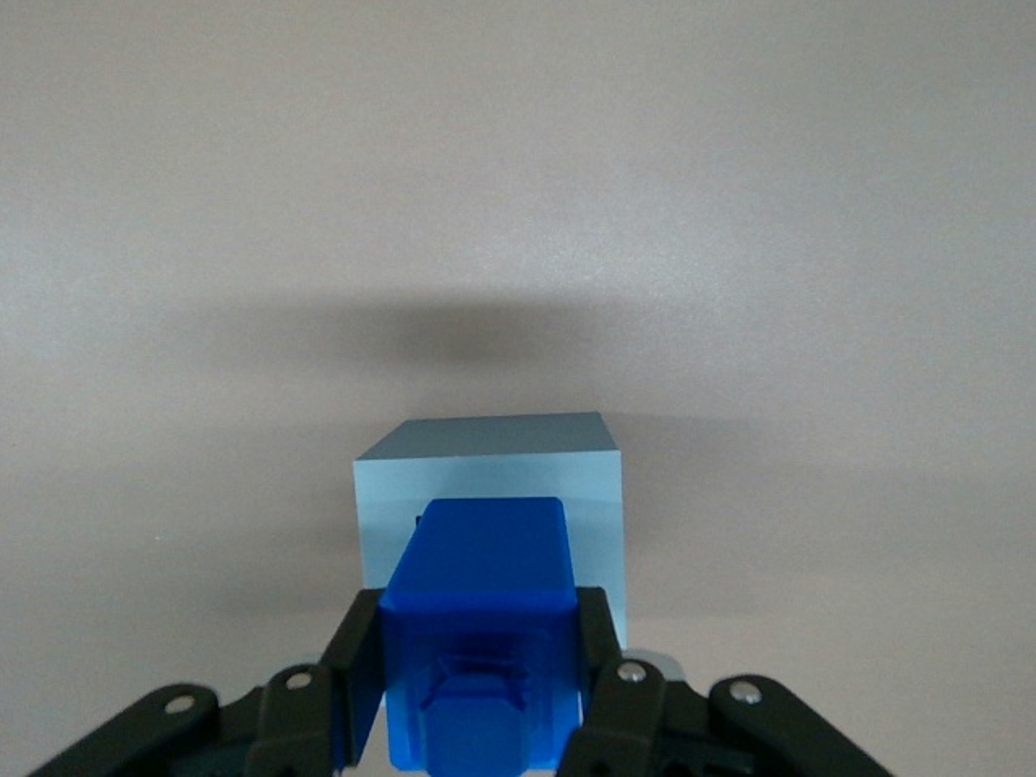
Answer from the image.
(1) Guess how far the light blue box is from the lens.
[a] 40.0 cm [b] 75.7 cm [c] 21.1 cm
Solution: c
